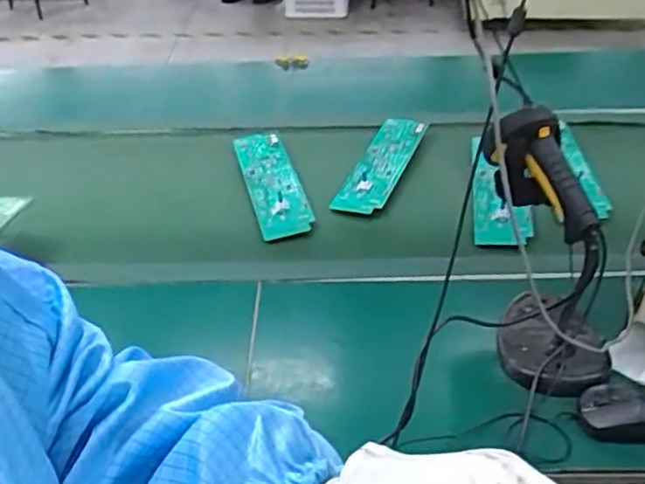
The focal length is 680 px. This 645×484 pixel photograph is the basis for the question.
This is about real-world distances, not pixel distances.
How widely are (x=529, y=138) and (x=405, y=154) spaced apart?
42.0 centimetres

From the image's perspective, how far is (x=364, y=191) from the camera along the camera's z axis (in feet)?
3.541

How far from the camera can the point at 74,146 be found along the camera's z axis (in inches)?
51.43

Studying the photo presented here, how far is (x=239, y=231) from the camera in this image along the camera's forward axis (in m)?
1.067

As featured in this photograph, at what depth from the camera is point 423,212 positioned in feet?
3.479

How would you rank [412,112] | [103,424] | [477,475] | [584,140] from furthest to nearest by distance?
1. [412,112]
2. [584,140]
3. [103,424]
4. [477,475]

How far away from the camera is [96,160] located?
4.237 feet

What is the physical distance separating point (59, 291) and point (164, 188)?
2.894 feet

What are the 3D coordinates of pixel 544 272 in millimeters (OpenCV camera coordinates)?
(313, 42, 962)

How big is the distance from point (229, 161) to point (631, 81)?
87.9 cm

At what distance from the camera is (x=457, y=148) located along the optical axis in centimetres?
124.5

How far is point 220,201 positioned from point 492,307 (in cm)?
47.7

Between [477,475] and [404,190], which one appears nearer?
[477,475]

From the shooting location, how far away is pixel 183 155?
1.245m

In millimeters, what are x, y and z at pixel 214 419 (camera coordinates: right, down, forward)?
(-43, 70, 270)

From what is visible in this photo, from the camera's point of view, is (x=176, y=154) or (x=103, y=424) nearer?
(x=103, y=424)

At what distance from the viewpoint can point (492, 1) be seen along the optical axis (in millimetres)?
790

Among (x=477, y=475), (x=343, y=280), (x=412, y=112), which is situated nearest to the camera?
(x=477, y=475)

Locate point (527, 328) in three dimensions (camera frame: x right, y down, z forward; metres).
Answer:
(0.246, 0.103, 0.819)

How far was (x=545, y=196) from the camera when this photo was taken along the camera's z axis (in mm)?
766

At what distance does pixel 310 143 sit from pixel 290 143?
38mm

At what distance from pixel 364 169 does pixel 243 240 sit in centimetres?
24.3

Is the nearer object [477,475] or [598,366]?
[477,475]
